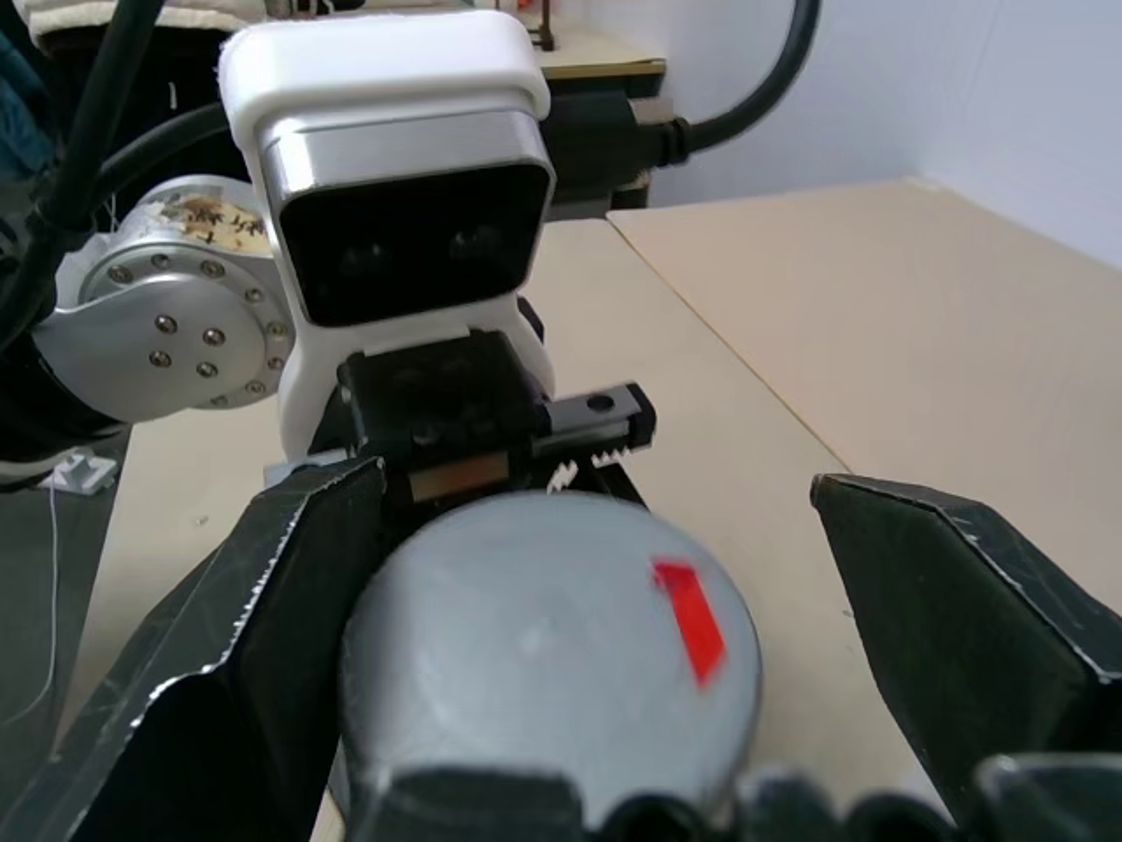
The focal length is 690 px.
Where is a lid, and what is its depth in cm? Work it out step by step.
Position in the image: (553, 658)
Edges: (352, 621), (760, 689)
Span in pixels = sqrt((760 - 352)**2 + (689 - 621)**2) = 414 px
True span ~ 4.6 cm
Depth = focal length * true span / span in pixels = 690 * 4.6 / 414 = 7.7 cm
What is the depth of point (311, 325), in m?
0.126
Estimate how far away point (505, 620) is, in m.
0.076
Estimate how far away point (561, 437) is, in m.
0.136
